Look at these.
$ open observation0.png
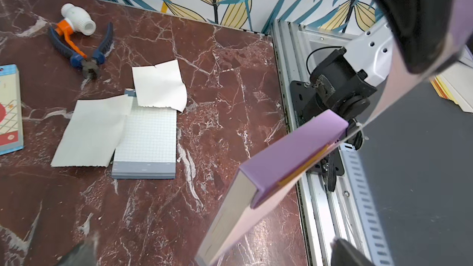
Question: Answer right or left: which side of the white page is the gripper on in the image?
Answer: right

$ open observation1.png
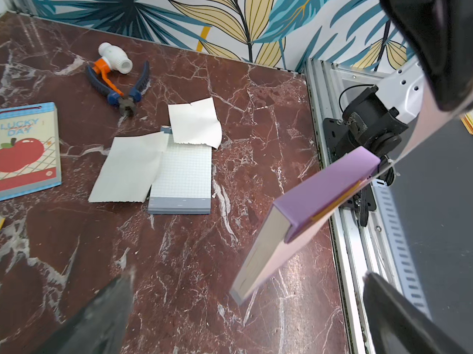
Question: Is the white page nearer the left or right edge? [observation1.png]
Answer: left

